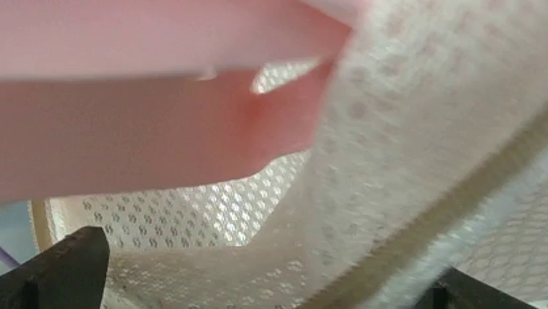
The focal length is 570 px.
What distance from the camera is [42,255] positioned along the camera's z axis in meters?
0.118

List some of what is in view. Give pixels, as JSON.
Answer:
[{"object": "bra", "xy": [30, 5]}]

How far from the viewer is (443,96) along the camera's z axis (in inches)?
3.63

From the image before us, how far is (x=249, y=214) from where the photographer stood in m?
0.156

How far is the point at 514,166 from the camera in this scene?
0.089m

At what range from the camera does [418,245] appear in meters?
0.090

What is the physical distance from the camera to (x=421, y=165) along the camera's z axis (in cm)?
9.4
